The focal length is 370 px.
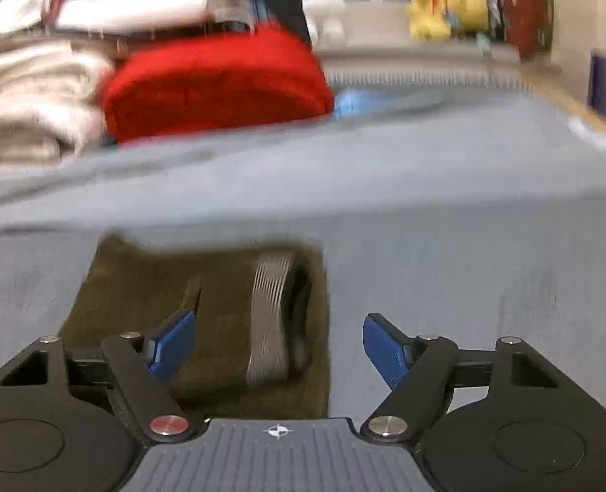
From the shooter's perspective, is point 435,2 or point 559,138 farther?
point 435,2

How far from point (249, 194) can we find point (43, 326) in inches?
15.64

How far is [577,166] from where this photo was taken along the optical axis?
0.574m

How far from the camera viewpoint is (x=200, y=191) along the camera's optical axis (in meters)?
0.654

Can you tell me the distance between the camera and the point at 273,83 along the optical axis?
2.449 ft

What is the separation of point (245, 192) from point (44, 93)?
710mm

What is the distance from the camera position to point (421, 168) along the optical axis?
0.621 meters

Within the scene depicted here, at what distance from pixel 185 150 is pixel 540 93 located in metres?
1.078

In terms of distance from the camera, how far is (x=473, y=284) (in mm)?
402

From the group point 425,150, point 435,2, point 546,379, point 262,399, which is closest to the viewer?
point 546,379

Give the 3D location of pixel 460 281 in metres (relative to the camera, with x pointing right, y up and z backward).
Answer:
(0.186, -0.042, -0.410)

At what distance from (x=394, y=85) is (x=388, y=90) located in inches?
3.92

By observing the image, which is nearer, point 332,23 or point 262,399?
point 262,399

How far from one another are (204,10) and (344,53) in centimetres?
56.7

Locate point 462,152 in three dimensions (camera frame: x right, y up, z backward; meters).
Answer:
(0.310, 0.178, -0.656)

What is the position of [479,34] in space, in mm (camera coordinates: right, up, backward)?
(674, 788, -1111)

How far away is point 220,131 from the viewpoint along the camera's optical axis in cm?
82.9

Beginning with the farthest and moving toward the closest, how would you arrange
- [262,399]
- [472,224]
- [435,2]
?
[435,2] > [472,224] > [262,399]

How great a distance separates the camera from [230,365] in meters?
0.315

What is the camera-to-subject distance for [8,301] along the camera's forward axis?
1.499ft

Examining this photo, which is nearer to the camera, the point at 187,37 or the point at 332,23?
the point at 187,37

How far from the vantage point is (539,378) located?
0.071m

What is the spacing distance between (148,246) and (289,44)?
23.86 inches
